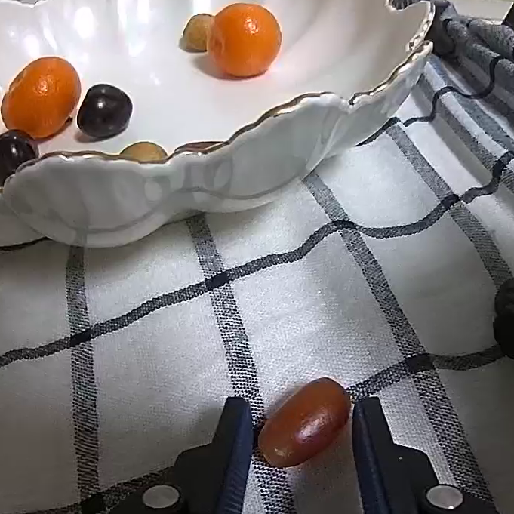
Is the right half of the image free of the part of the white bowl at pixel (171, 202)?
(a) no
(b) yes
b
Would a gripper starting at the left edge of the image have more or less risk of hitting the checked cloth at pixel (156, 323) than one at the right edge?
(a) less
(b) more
b
